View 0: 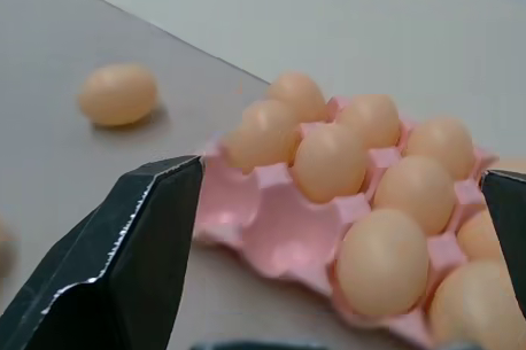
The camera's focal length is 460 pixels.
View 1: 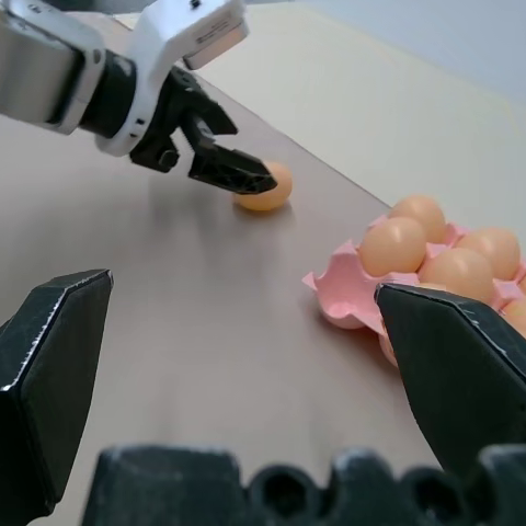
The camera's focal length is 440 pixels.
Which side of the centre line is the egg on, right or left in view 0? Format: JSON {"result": "right"}
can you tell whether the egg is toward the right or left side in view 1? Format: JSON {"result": "right"}
